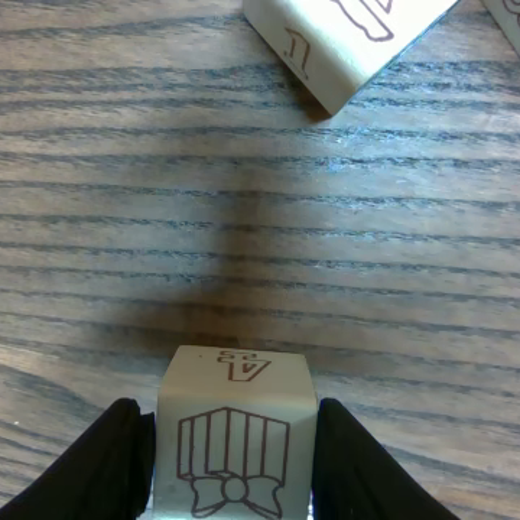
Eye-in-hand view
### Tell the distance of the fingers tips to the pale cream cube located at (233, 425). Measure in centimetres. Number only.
1.1

